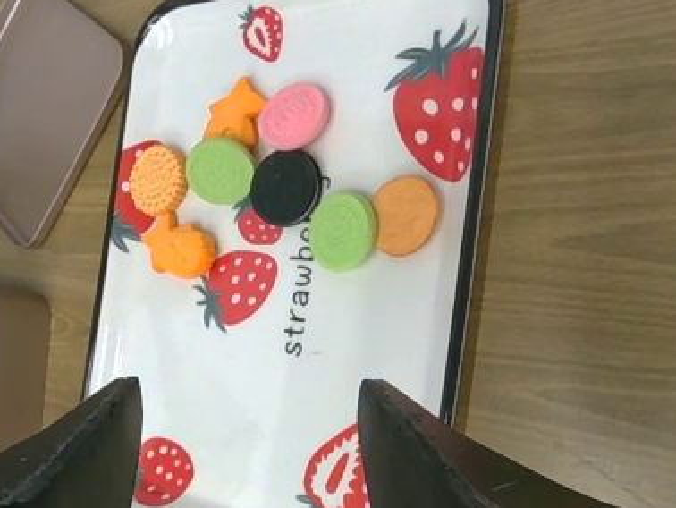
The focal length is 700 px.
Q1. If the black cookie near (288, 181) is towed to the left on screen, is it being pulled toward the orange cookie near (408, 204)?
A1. No.

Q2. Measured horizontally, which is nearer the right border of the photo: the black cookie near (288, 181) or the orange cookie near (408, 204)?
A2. The orange cookie.

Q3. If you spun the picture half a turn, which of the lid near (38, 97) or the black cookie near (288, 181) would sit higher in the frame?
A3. The black cookie.

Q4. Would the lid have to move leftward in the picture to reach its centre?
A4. No.

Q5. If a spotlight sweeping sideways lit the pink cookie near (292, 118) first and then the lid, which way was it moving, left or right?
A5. Left.

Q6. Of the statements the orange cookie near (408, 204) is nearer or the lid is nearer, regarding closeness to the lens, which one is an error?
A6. The lid is nearer.

